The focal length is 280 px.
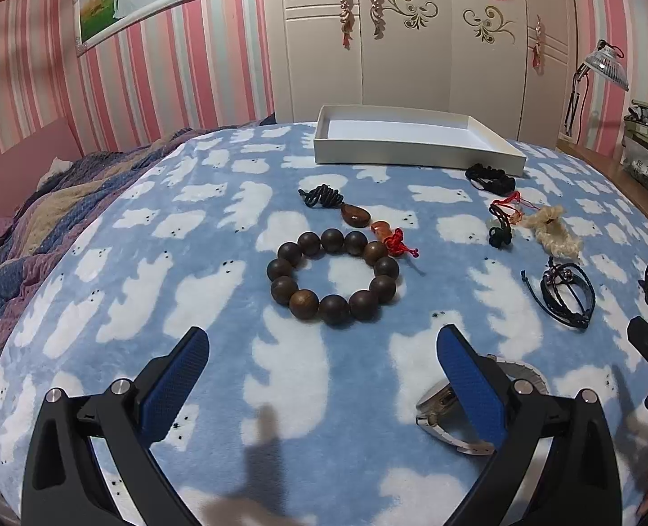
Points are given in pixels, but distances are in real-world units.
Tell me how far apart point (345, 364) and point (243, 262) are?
0.392 ft

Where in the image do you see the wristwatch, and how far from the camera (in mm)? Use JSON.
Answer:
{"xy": [438, 403], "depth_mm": 117}

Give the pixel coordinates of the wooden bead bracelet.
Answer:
[333,275]

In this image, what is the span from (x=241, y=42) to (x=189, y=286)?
1.84 meters

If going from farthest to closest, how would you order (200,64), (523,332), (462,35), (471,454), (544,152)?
(200,64) → (462,35) → (544,152) → (523,332) → (471,454)

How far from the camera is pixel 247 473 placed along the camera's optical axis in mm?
107

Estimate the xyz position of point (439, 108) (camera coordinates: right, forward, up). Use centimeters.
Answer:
(52.3, 103.0, 68.8)

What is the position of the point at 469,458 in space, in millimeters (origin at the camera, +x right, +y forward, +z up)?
(76, 104, -104)

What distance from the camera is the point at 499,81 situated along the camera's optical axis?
0.87m

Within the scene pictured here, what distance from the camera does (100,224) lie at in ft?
0.93

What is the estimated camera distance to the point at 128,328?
6.65 inches

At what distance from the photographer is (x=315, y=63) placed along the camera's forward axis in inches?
37.32

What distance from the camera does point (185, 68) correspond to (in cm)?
139.2

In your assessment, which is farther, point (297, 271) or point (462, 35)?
point (462, 35)

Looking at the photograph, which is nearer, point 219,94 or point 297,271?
point 297,271

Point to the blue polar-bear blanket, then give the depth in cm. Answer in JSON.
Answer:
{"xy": [213, 289], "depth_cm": 20.1}

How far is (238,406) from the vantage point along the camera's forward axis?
136 millimetres

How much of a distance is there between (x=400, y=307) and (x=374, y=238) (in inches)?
3.08

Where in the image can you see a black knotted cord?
(335, 201)

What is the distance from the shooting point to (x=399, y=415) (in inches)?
5.12

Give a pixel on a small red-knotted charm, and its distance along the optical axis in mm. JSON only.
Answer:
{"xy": [392, 240], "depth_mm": 221}

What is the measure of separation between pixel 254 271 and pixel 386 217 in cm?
13.7
